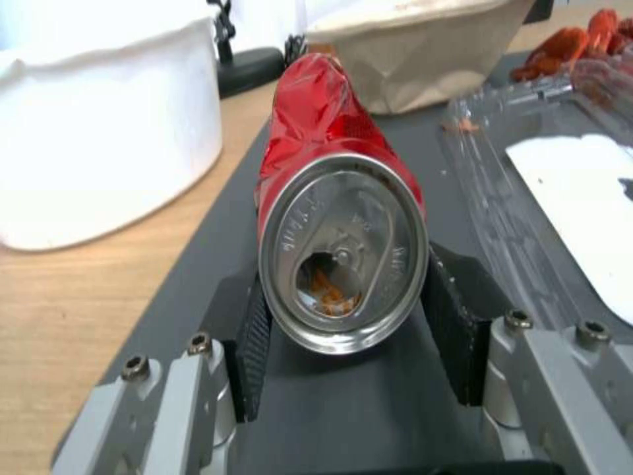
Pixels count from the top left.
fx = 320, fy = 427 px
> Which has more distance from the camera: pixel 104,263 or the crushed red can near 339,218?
pixel 104,263
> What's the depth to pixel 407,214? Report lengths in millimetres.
Estimated at 102mm.
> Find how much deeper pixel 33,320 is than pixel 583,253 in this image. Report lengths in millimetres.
About 54mm.
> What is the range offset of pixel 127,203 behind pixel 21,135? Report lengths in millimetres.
Depth difference is 46mm.
